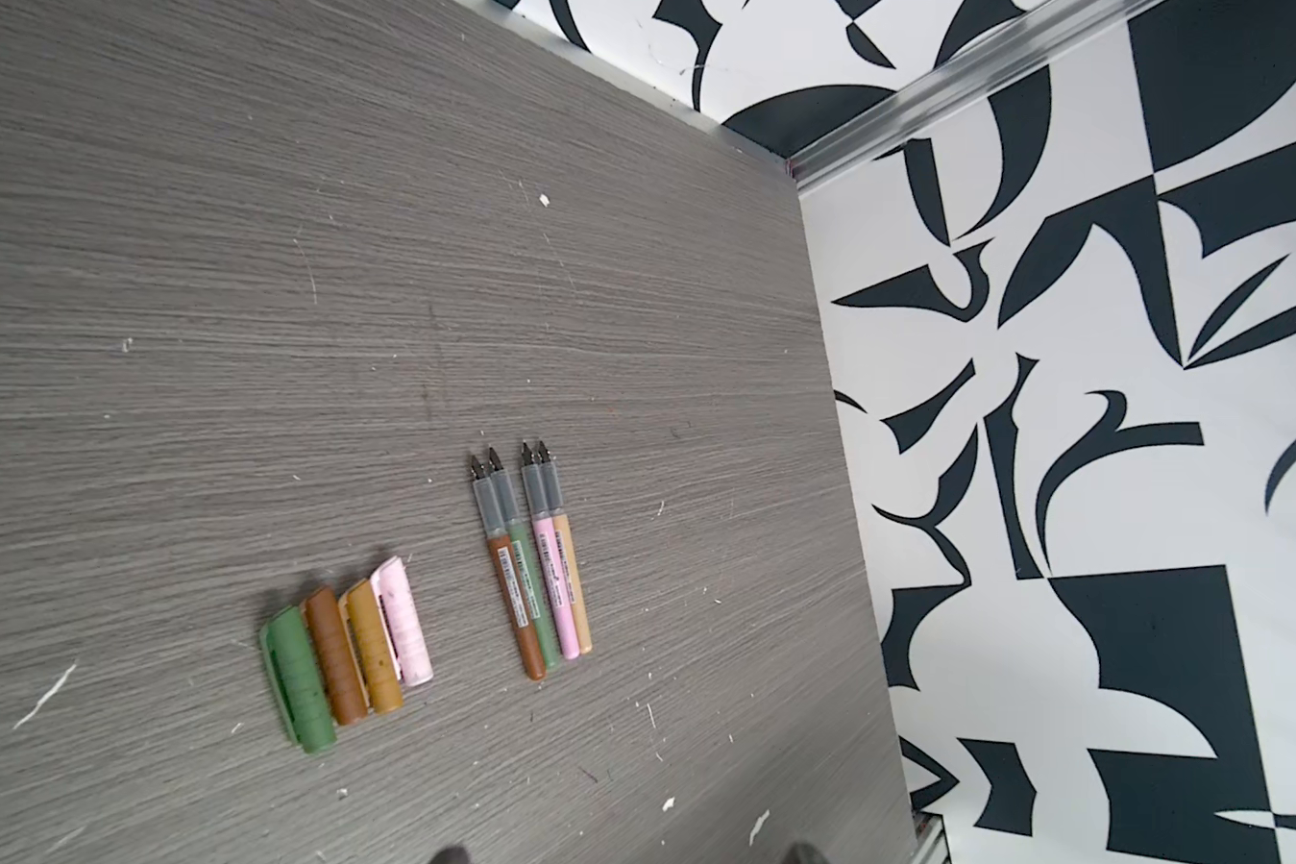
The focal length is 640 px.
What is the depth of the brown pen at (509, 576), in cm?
33.9
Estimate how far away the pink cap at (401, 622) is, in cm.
29.2
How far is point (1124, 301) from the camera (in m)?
0.592
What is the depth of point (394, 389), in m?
0.334
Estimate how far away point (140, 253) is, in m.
0.262
